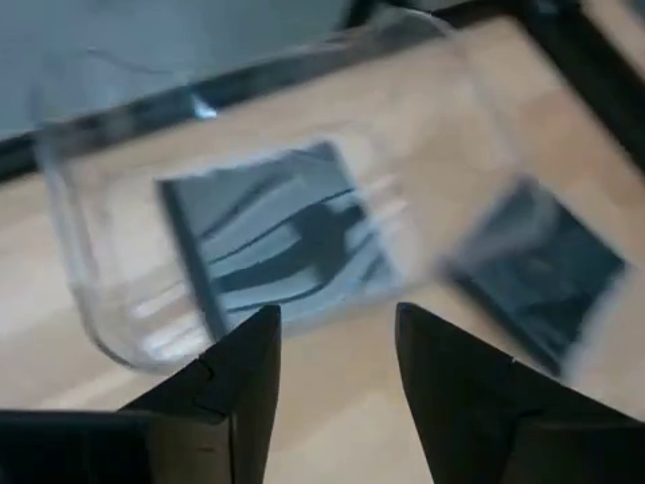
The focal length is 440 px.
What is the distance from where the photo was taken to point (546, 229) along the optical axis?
0.400m

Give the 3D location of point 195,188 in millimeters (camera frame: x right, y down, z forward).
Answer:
(-94, -39, 316)

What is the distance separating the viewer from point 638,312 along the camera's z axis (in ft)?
1.304

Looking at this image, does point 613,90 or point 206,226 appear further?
point 613,90

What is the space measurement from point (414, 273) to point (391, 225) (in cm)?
4.3

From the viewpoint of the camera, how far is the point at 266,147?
0.349 meters

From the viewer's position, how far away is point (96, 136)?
0.298 metres

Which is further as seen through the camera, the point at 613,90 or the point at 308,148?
the point at 613,90

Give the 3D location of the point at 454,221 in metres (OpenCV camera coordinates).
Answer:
(0.110, -0.017, 0.377)

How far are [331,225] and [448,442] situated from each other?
26.6 centimetres

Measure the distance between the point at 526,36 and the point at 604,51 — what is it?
90 mm

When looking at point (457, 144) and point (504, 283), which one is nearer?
point (504, 283)

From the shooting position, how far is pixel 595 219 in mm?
427

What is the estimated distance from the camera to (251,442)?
0.232ft

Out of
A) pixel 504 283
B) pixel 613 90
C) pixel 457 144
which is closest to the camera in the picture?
pixel 504 283

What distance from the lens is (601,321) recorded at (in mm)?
381

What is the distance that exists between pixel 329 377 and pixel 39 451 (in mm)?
270

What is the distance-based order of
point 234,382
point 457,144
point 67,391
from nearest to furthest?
point 234,382 → point 67,391 → point 457,144

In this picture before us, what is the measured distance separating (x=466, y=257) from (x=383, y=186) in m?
0.089

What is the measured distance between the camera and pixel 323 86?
1.284 feet

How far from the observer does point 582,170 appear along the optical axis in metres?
0.449

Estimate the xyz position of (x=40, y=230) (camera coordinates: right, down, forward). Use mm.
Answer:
(-186, -8, 271)

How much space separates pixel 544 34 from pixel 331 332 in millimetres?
433
